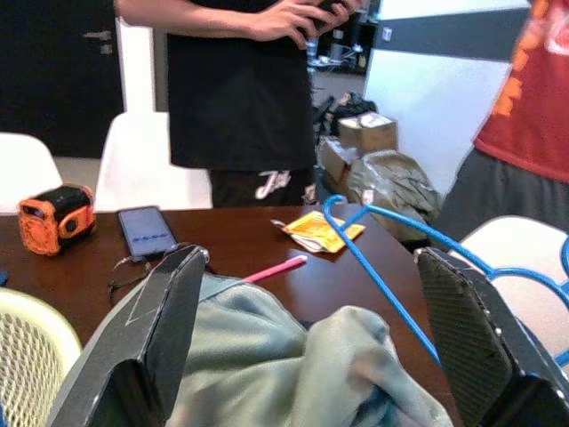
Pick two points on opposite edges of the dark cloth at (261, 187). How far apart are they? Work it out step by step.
Physical span ~ 27.9 cm
Endpoints: (212, 189), (315, 186)
Span in pixels = sqrt((315 - 212)**2 + (189 - 186)**2) = 103 px
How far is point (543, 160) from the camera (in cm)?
96.9
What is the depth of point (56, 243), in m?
0.53
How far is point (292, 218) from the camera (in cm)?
74.6
